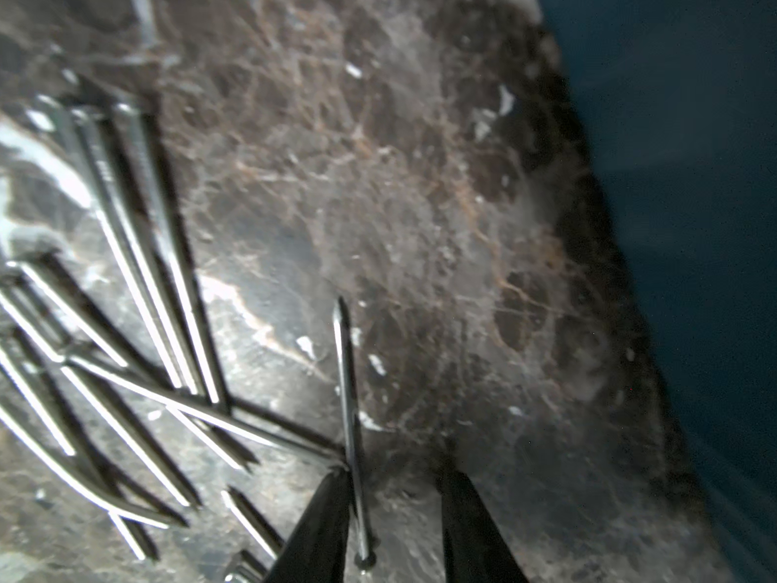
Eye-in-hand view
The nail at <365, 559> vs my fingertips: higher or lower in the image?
In the image, the nail at <365, 559> appears lower than the fingertips.
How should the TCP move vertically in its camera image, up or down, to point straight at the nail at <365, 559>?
Down, in the image.
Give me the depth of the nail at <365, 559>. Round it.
Approximately 0.10 metres.
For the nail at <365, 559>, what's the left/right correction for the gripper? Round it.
Approximately 0.01 metres left.
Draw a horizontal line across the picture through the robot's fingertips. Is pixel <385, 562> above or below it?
Pixel <385, 562> appears below the robot's fingertips in the picture.
